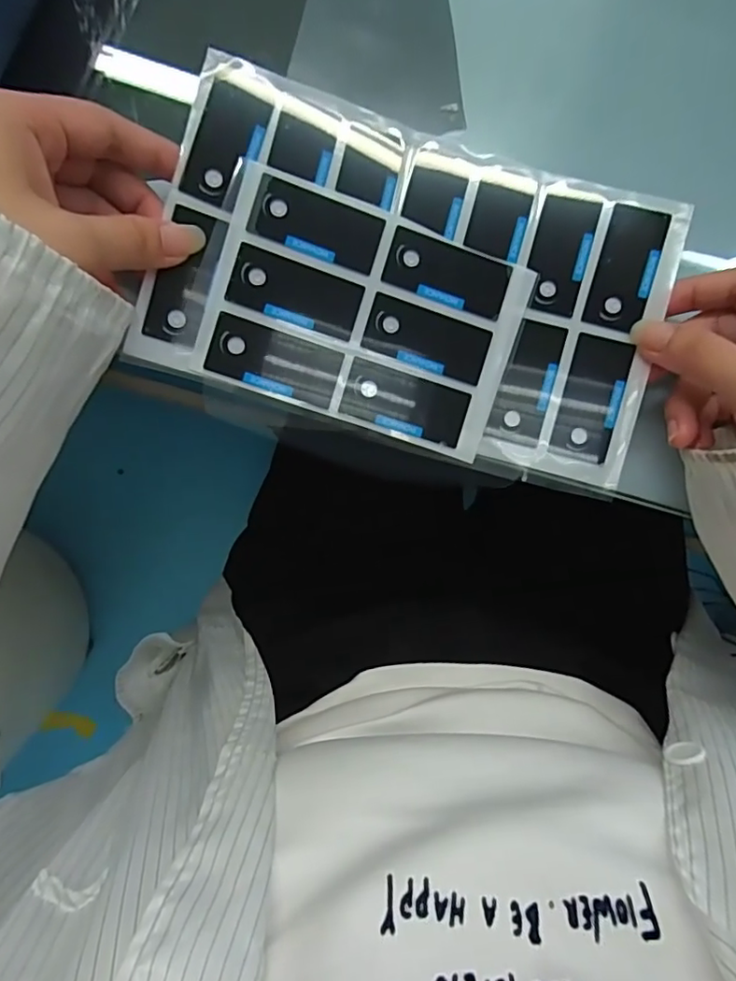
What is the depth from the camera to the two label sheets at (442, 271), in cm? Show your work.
Opposite edges: (168, 213), (646, 367)
Actual size across the view ≈ 23.6 cm
Apparent size = √((646 − 168)² + (367 − 213)²) = 502 px
Focal length ≈ 550 px
Distance = focal length × actual size ÷ apparent size = 550 × 23.6 ÷ 502 = 25.9 cm
